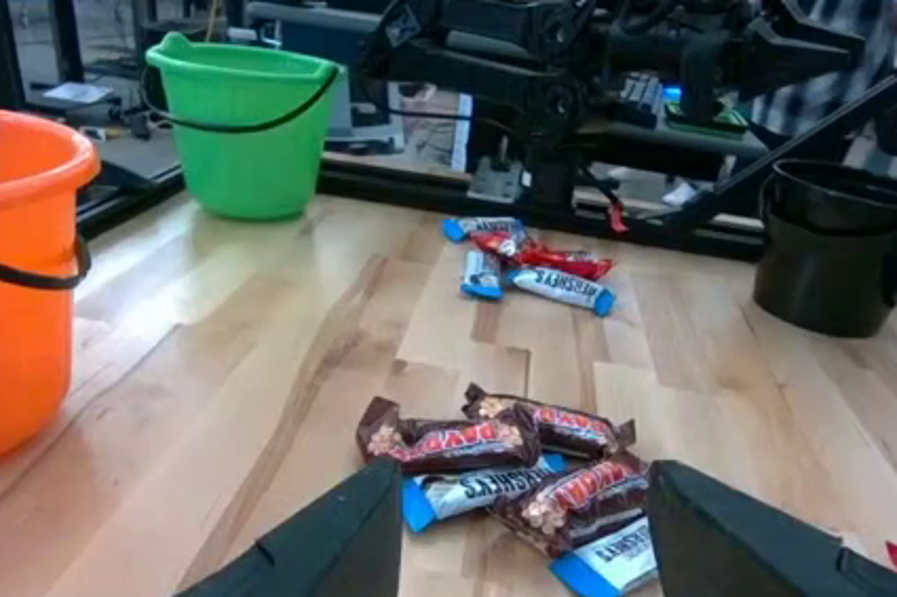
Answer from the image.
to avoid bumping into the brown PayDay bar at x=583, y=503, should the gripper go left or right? Left
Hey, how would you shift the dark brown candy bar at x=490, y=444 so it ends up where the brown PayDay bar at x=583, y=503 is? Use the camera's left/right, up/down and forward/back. Right: 4.1 centimetres, down: 2.3 centimetres, back: 3.7 centimetres
